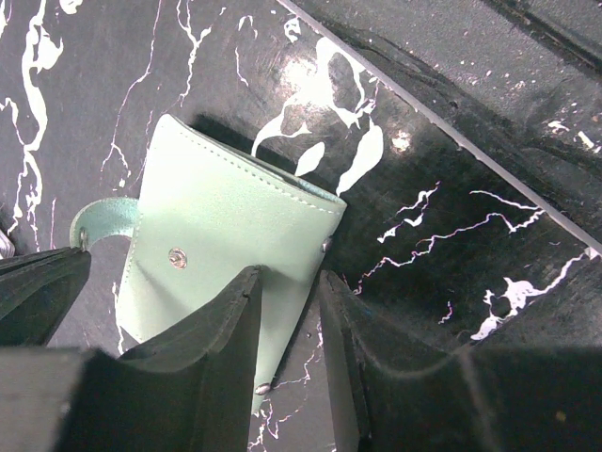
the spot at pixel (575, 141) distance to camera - 12 cm
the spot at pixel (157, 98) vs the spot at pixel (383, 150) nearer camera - the spot at pixel (383, 150)
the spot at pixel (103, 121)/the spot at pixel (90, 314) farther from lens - the spot at pixel (90, 314)
